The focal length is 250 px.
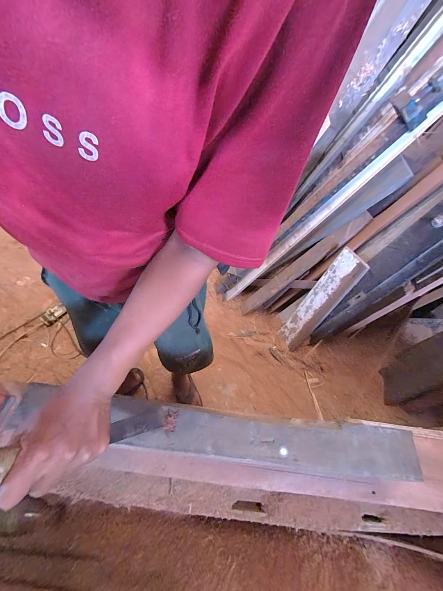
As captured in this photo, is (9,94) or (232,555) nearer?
(9,94)

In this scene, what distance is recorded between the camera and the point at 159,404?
407mm

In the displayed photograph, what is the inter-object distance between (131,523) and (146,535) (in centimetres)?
4.7

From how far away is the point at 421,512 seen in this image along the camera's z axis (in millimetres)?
516

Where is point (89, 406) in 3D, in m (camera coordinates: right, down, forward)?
(-0.155, 0.130, 0.289)

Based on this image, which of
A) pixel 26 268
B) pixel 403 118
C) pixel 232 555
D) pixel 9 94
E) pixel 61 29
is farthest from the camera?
pixel 26 268

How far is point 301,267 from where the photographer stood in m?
1.261

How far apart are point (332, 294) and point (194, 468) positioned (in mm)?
915

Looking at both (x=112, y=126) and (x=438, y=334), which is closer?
(x=112, y=126)

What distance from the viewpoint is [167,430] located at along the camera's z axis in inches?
15.39

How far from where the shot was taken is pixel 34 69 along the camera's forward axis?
12.4 centimetres

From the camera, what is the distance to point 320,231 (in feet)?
3.932

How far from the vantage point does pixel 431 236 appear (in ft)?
2.702

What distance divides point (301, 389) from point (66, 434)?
1237 millimetres

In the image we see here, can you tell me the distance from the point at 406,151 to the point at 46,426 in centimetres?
130.5

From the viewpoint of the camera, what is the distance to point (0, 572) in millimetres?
453

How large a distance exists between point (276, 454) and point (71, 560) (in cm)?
49.1

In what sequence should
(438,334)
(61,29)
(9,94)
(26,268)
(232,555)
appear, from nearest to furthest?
(61,29)
(9,94)
(232,555)
(438,334)
(26,268)

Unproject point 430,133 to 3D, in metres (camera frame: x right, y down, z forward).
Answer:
(0.863, -0.669, 1.018)

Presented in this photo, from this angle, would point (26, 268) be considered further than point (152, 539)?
Yes

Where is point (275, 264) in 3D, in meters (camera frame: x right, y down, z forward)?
(0.302, -0.174, 1.369)

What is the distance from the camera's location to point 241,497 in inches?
20.49

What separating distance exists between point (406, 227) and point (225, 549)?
3.640 feet
